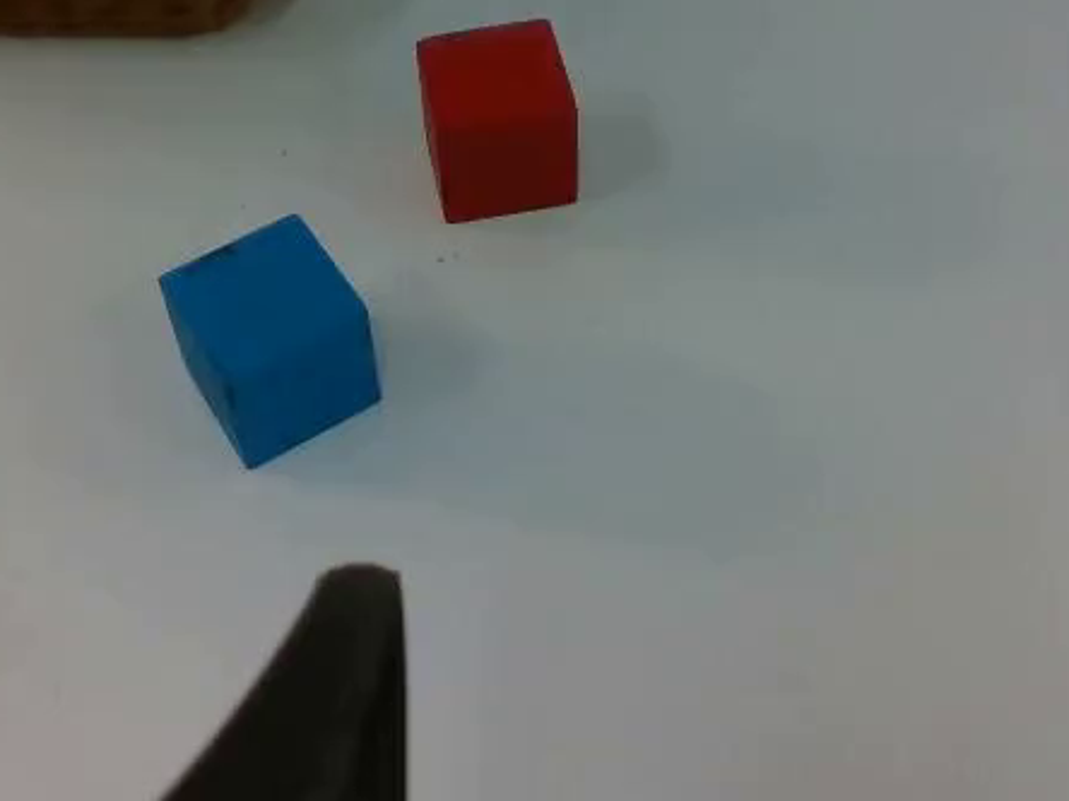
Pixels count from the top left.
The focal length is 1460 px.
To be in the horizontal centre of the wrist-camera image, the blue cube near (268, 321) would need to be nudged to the right.
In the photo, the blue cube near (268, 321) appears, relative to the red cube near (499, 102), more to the left.
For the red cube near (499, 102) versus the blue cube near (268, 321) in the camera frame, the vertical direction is up.
